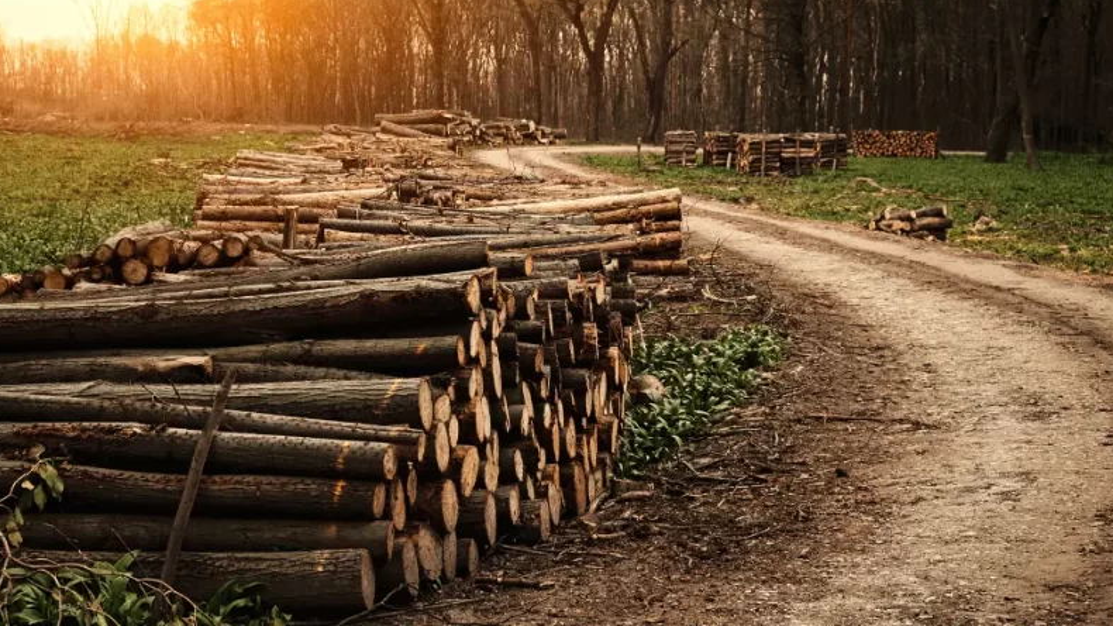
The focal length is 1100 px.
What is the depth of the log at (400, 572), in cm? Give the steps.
Edge pixels: (398, 538), (398, 598)
True size ≈ 30.9 cm
Size in pixels = 598 − 538 = 60 px
Distance = focal length × true size ÷ size in pixels = 1100 × 30.9 ÷ 60 = 566.5 cm
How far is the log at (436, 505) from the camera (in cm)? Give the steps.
Edge pixels: (443, 478), (443, 533)
True size ≈ 30.1 cm
Size in pixels = 533 − 478 = 55 px
Distance = focal length × true size ÷ size in pixels = 1100 × 30.1 ÷ 55 = 602.0 cm
